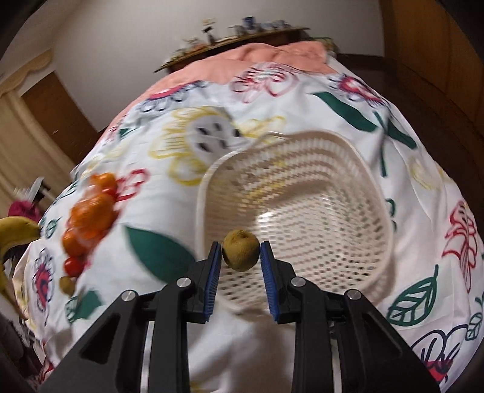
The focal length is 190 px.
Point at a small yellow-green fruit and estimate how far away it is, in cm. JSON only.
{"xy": [241, 247], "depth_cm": 11.0}
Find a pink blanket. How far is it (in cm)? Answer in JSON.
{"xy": [306, 55], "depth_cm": 78.7}
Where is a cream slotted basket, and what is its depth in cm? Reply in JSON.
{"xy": [305, 193], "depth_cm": 22.4}
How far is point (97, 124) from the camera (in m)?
2.86
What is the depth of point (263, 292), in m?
0.15
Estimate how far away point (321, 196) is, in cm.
21.5
